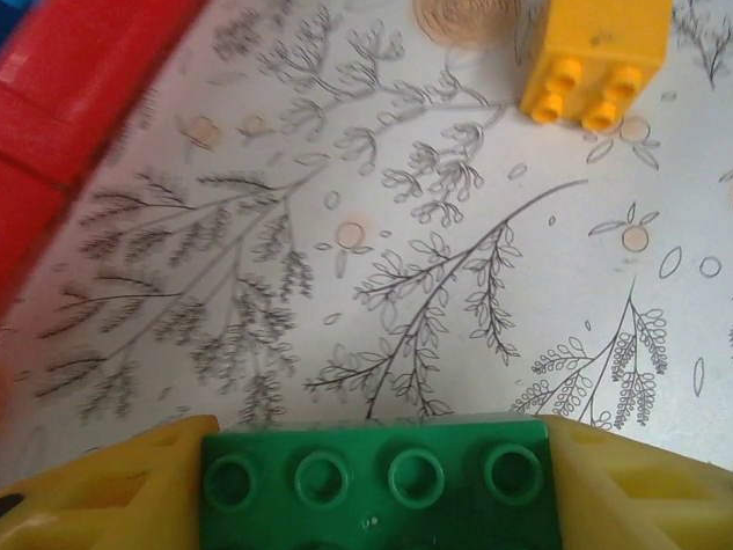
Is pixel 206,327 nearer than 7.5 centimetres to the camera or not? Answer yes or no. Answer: no
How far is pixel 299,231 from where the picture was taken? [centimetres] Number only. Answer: 15.1
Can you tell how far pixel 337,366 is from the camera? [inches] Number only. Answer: 5.5
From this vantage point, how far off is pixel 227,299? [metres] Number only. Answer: 0.148
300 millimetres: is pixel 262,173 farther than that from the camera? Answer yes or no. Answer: no
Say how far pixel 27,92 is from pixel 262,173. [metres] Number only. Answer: 0.068
